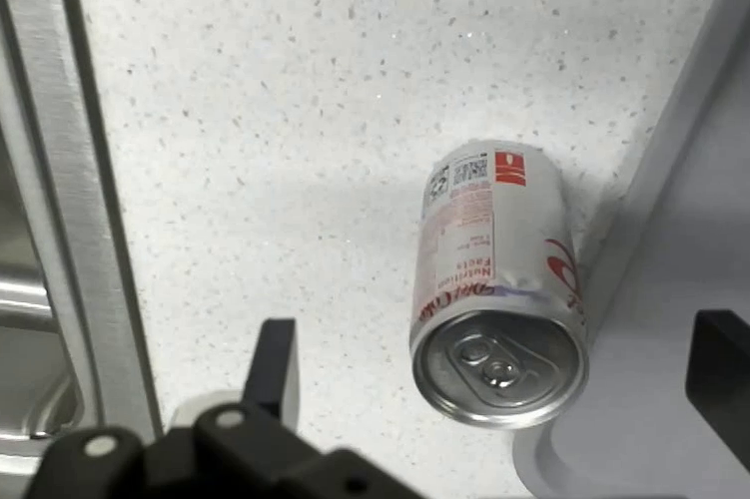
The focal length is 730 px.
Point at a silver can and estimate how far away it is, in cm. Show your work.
Location: (498, 315)
Endpoints: (415, 289), (578, 280)
Apparent size = √((578 - 415)² + (289 - 280)²) = 163 px
Actual size ≈ 5.2 cm
Distance = focal length · actual size / apparent size = 730 · 5.2 / 163 = 23.3 cm
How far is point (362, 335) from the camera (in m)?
0.366
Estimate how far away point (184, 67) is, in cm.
29.3
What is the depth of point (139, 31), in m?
0.286
